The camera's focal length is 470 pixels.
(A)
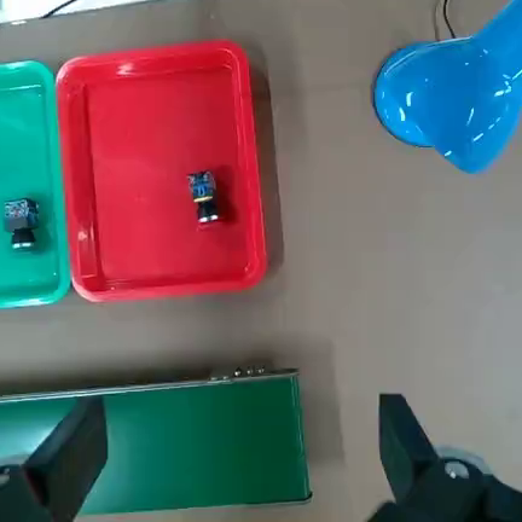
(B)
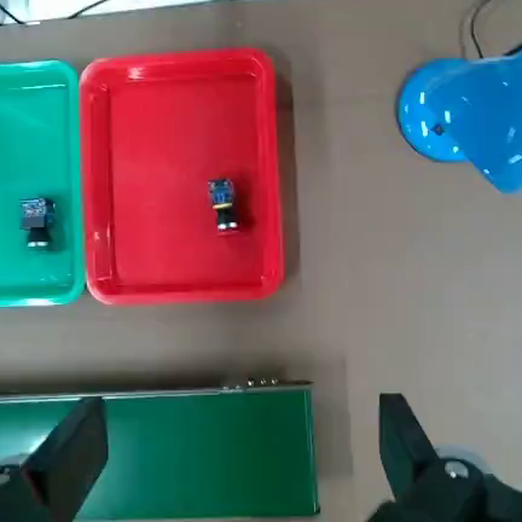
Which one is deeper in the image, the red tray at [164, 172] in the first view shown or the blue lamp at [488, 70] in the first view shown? Comparing the blue lamp at [488, 70] in the first view shown with the red tray at [164, 172] in the first view shown, the object at greater depth is the red tray.
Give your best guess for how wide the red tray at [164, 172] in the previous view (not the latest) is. The real-world width of the red tray at [164, 172] in the previous view (not the latest) is close to 0.266 m.
